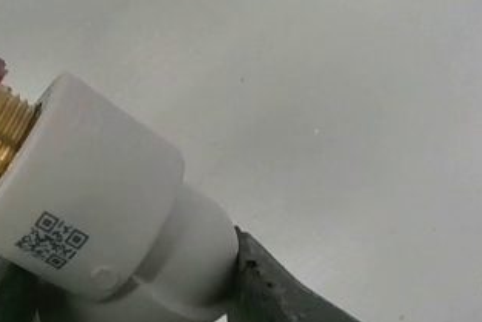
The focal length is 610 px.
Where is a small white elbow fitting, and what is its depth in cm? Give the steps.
Pixel: (93, 207)
Edge pixels: (39, 275), (182, 163)
Size in the image = sqrt((182 - 39)^2 + (275 - 163)^2) = 182 px
Real size: about 3.3 cm
Depth = focal length * real size / size in the image = 610 * 3.3 / 182 = 11.1 cm
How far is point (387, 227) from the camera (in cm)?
35.0
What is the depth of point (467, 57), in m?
0.339
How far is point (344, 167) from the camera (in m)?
0.349
